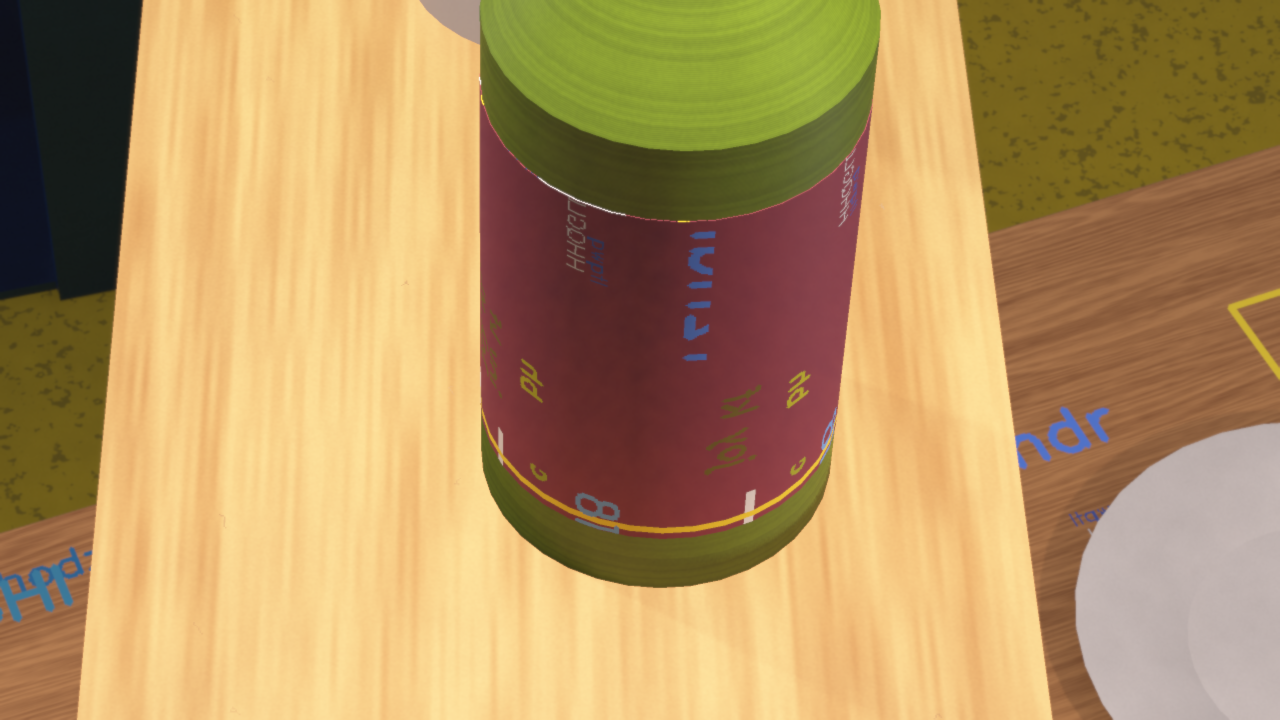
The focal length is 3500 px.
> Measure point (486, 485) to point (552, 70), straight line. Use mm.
123 mm
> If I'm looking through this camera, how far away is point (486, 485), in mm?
674 mm
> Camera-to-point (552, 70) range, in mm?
575 mm
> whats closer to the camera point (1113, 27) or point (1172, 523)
Point (1172, 523)
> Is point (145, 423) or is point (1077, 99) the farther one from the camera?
Point (1077, 99)
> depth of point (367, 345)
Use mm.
697 mm
